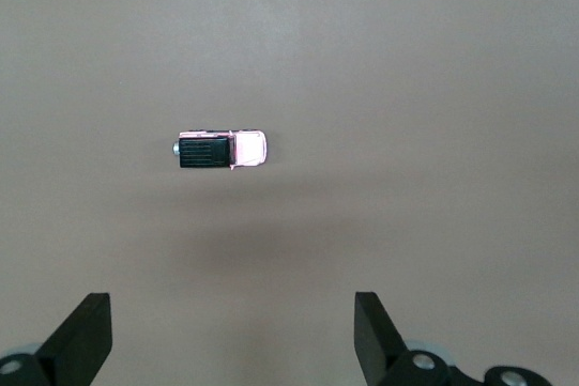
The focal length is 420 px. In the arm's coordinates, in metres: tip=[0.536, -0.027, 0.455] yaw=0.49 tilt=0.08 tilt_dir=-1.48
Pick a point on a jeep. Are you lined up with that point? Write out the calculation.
Jeep: pixel (222, 151)
Spot straight below the gripper: (262, 135)
Offset right in the picture ≈ -0.056 m
Offset up in the picture ≈ -0.019 m
Picture right, in the arm's axes = (cos(yaw), sin(yaw)) = (cos(0.49), sin(0.49)) = (0.882, 0.471)
Picture up, in the arm's axes = (-sin(yaw), cos(yaw)) = (-0.471, 0.882)
Move = offset right × picture right + offset up × picture up = -0.056 × (0.882, 0.471) + (-0.019) × (-0.471, 0.882) = (-0.040, -0.043) m
Target = tip + move = (0.536, -0.027) + (-0.040, -0.043) = (0.496, -0.070) m
Distance to move = √((-0.040)² + (-0.043)²) = 0.059 m
Lined up (within 0.02 m)? 0.059 ≥ 0.02, so no
